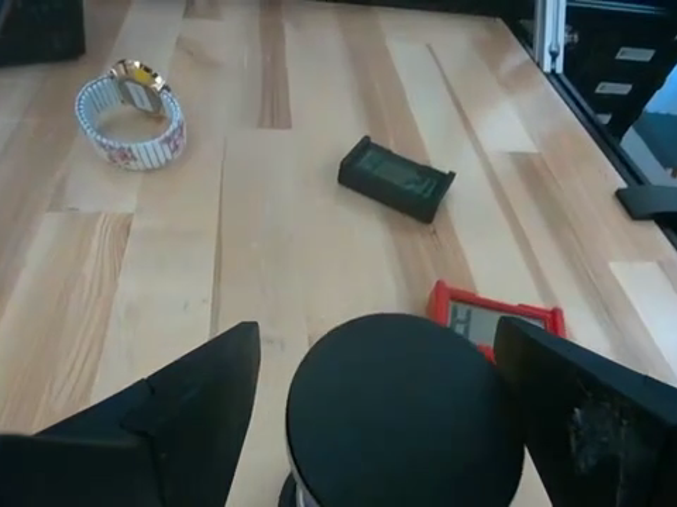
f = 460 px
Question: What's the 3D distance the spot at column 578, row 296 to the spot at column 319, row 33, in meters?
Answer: 0.308m

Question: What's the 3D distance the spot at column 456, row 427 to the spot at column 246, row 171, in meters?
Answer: 0.222m

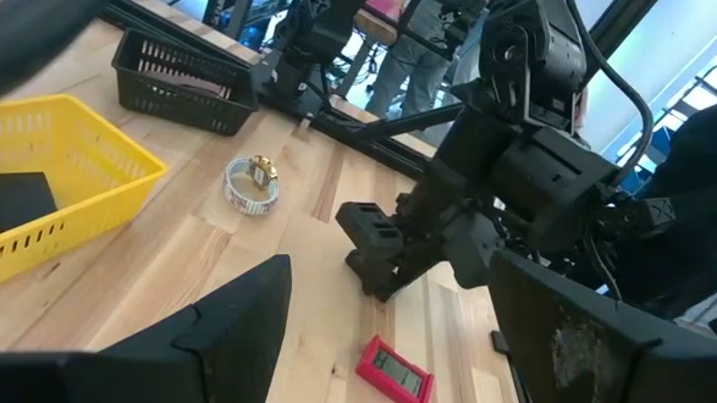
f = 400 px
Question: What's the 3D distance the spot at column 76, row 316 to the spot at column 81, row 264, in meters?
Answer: 0.044m

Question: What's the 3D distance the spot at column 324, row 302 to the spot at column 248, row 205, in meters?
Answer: 0.124m

